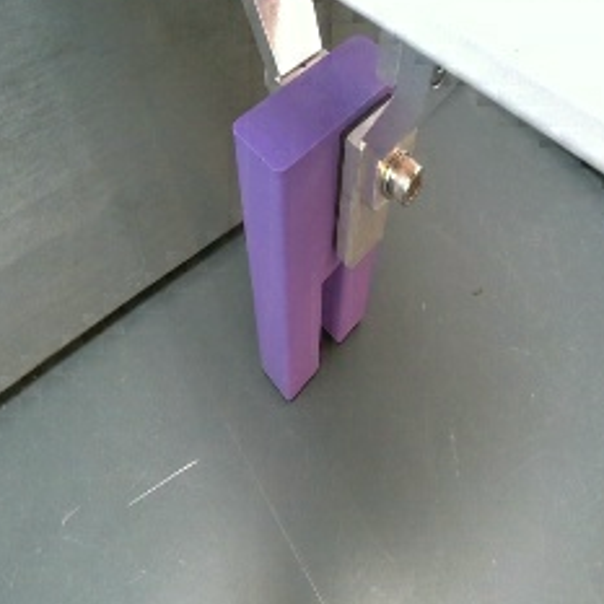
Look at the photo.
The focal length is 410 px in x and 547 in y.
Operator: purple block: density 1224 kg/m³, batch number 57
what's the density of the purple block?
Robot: 1224 kg/m³
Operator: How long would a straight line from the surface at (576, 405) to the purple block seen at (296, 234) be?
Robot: 5.9 inches.
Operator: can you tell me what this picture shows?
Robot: a purple block with a notch at the bottom is between metal gripper fingers above a scratched dark grey surface.
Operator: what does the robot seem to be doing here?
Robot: it seems to be gripping an upright block, either picking it up or setting it down.
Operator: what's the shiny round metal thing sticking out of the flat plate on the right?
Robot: a bolt or screw head
